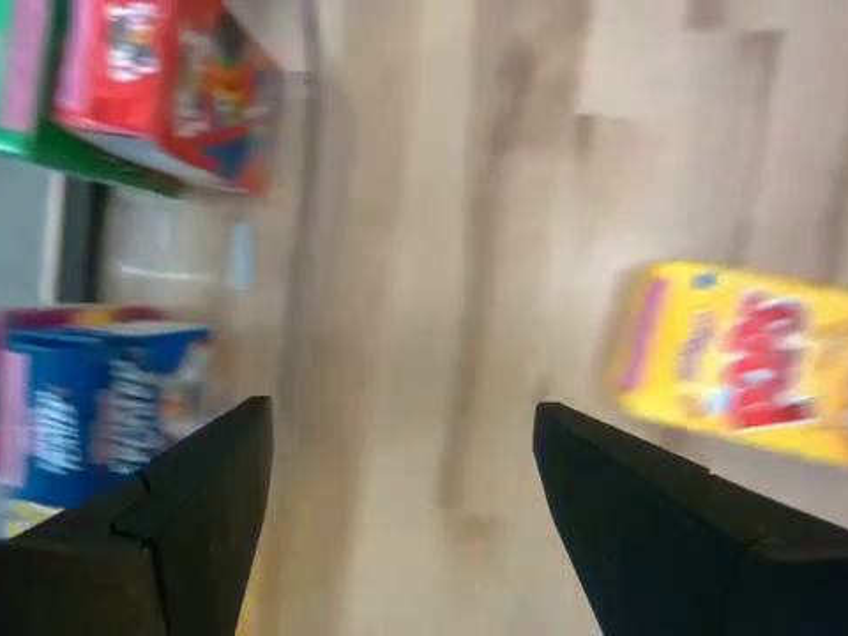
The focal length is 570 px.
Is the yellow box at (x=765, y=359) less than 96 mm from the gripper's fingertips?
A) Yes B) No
B
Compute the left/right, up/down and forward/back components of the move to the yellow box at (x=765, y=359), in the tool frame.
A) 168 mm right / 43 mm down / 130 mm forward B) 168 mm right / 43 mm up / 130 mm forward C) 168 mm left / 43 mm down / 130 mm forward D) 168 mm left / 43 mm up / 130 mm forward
A
